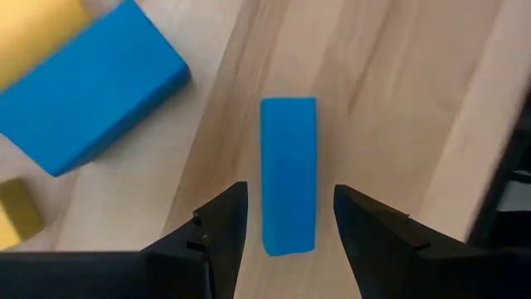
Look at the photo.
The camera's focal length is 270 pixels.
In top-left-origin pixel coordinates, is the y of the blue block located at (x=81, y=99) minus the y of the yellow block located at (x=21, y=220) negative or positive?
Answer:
negative
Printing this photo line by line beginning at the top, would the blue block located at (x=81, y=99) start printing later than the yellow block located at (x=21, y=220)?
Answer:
no
